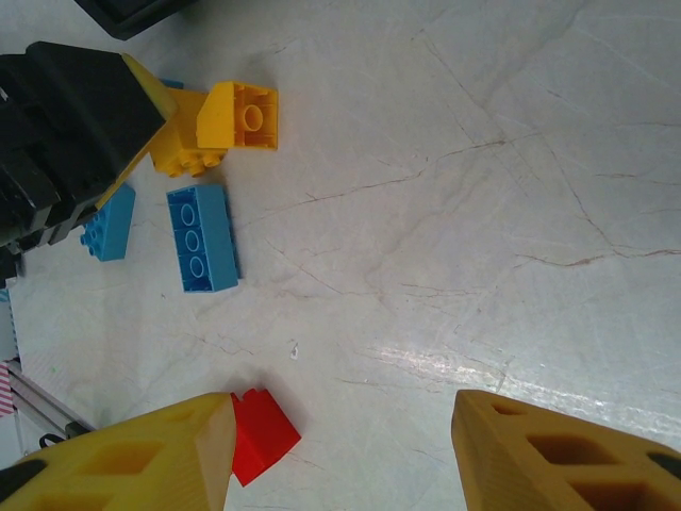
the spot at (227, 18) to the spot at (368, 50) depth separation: 1.9 in.
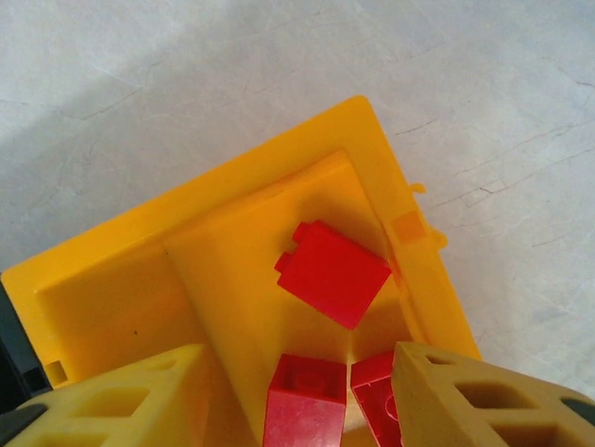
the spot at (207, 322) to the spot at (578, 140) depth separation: 1.3 in.
